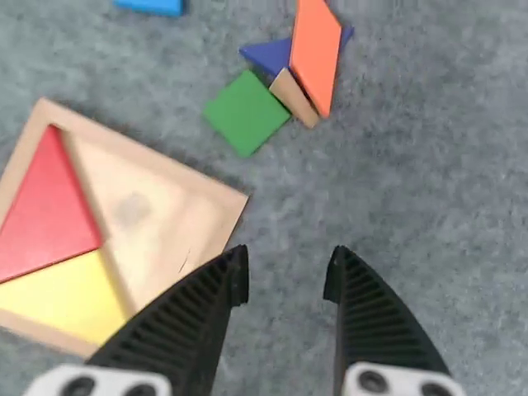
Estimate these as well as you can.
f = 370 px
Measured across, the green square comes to 0.036 m.
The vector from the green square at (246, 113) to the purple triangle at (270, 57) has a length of 0.034 m.
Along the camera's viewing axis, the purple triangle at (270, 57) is 0.209 m out.
